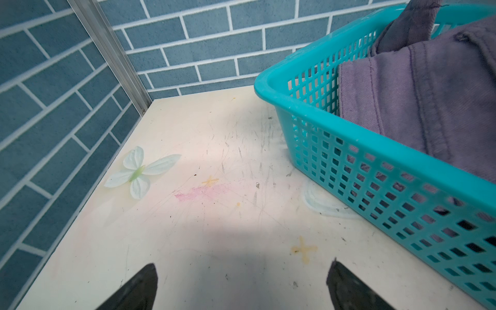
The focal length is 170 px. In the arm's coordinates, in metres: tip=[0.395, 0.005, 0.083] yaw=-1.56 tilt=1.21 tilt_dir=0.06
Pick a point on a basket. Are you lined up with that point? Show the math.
Basket: at (348, 167)
Going straight down, the gripper lands at: (255, 287)
Gap right in the image ≈ 0.087 m
Gap up in the image ≈ 0.067 m
Image right, in the arm's axes = (cos(yaw), sin(yaw)) = (cos(-1.56), sin(-1.56)) = (0.011, -1.000)
Image up, in the arm's axes = (-sin(yaw), cos(yaw)) = (1.000, 0.011)
Move = gap right × image right + gap up × image up = 0.087 × (0.011, -1.000) + 0.067 × (1.000, 0.011) = (0.068, -0.086) m
New position = tip + move = (0.395, 0.005) + (0.068, -0.086) = (0.463, -0.081) m
Distance to move = √(0.068² + (-0.086)²) = 0.110 m
Lined up (within 0.02 m)? 0.110 ≥ 0.02, so no
